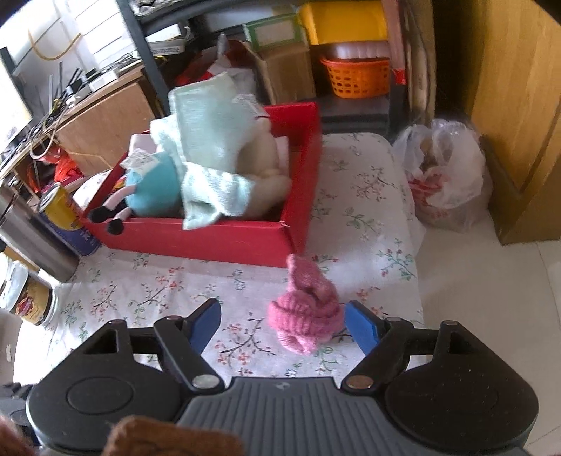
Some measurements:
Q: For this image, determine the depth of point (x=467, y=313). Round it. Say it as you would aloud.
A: Forty-two centimetres
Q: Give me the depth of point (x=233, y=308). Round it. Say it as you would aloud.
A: Twenty-three centimetres
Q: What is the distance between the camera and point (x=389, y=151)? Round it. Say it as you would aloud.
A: Thirty-one centimetres
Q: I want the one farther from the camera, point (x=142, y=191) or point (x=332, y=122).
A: Point (x=332, y=122)
